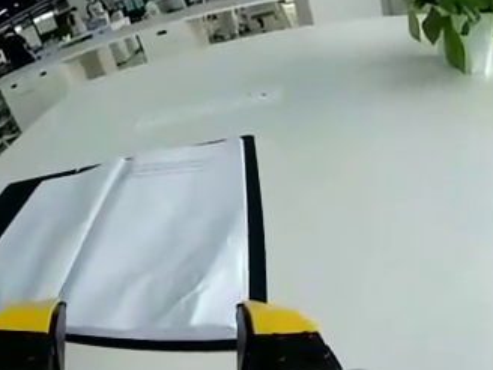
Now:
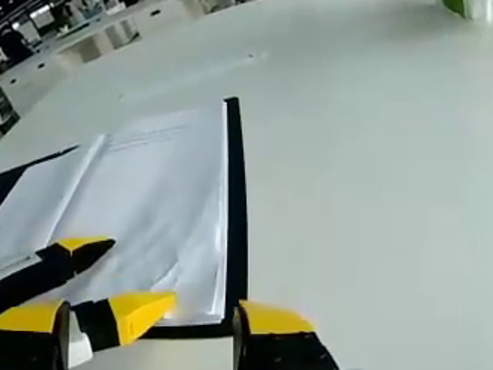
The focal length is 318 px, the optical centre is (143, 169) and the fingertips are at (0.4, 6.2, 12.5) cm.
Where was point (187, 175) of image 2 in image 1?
[209, 207]
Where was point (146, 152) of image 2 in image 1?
[169, 182]
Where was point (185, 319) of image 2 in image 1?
[209, 334]
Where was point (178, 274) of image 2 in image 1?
[201, 296]
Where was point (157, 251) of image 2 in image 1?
[183, 274]
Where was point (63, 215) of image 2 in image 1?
[89, 234]
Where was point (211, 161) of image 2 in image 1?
[231, 196]
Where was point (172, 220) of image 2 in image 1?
[196, 247]
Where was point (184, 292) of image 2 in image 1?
[206, 313]
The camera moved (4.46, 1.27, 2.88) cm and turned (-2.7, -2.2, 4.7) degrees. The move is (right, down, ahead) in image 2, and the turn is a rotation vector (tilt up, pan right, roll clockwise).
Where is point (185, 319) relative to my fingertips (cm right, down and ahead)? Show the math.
Match in image 1: (209, 334)
Lens distortion: too large to triangulate
Depth by eye ≈ 18.8 cm
Right of the camera ≈ 2.7 cm
Down from the camera ≈ 9.7 cm
From the fingertips = (right, down, depth) - fingertips = (2.7, 9.7, 18.8) - (0.4, 6.2, 12.5) = (2.3, 3.5, 6.3) cm
Is that point where the fingertips would close? no
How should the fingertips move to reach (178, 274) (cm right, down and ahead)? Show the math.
Match in image 1: (201, 296)
Lens distortion: too large to triangulate
Depth by eye ≈ 21.1 cm
Right of the camera ≈ 2.4 cm
Down from the camera ≈ 7.3 cm
From the fingertips = (right, down, depth) - fingertips = (2.4, 7.3, 21.1) - (0.4, 6.2, 12.5) = (2.0, 1.1, 8.6) cm
Is that point where the fingertips would close? no
